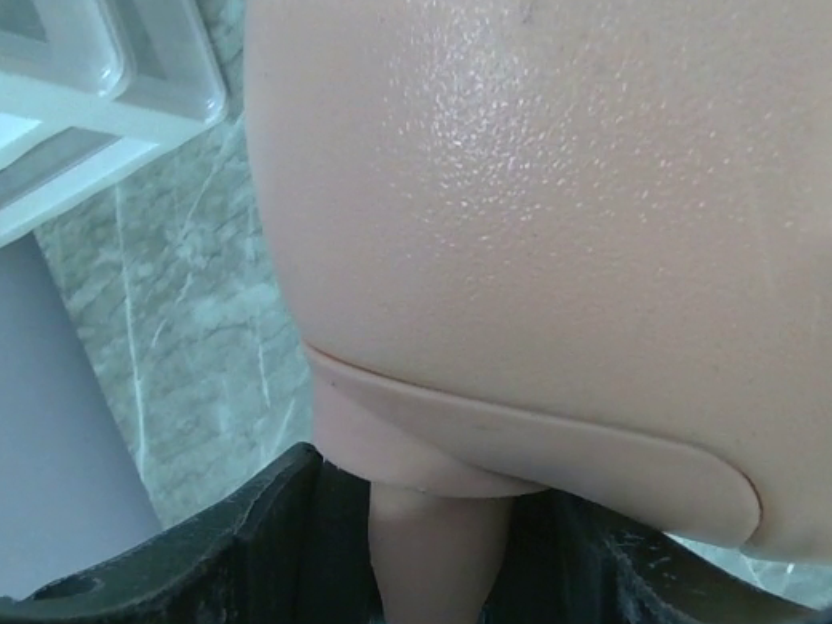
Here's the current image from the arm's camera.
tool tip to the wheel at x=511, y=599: 8 centimeters.
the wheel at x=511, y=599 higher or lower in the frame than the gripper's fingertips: Lower.
